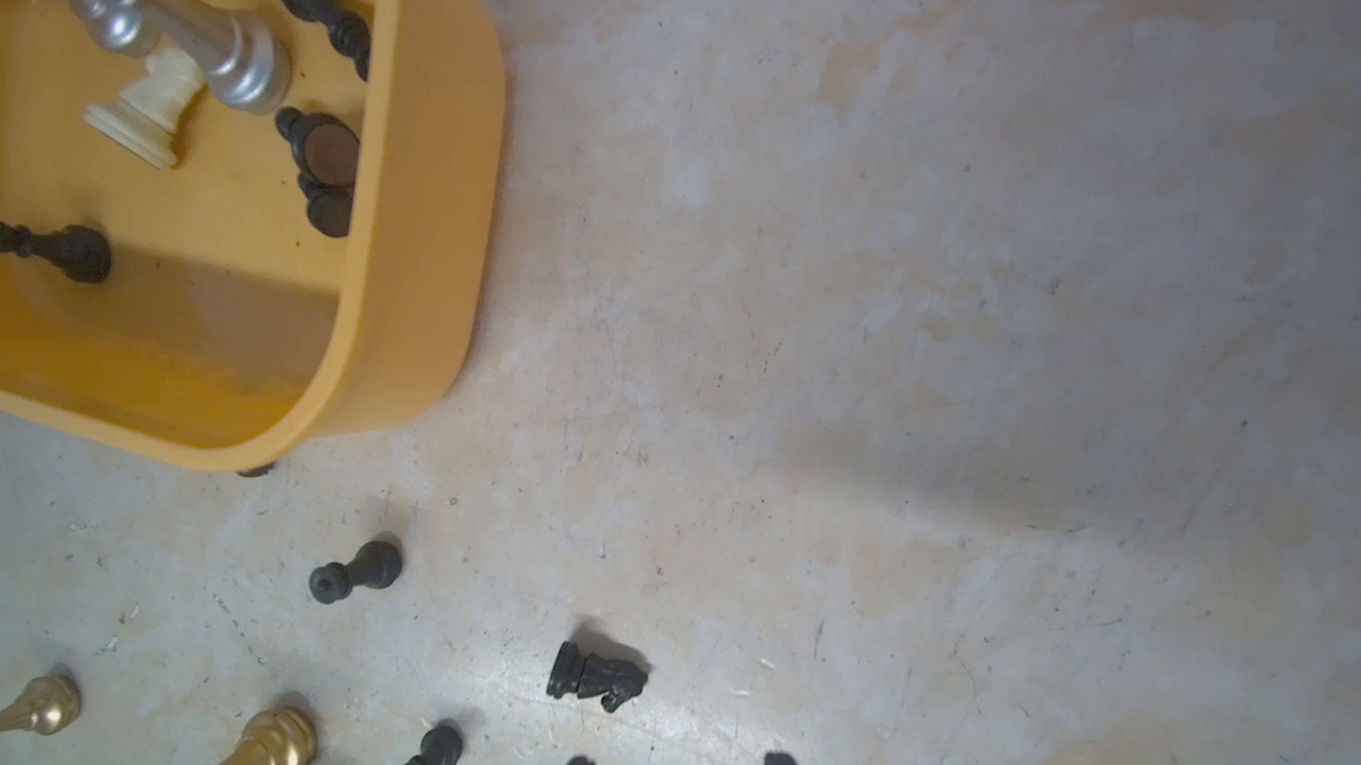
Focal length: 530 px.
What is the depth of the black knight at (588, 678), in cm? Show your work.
Real size ≈ 3.0 cm
Edges: (552, 666), (639, 695)
Size in pixels = √((639 − 552)² + (695 − 666)²) = 92 px
Distance from the camera = focal length × real size ÷ size in pixels = 530 × 3.0 ÷ 92 = 17.3 cm
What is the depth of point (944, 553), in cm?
16.0
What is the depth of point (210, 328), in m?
0.211
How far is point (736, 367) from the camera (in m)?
0.169
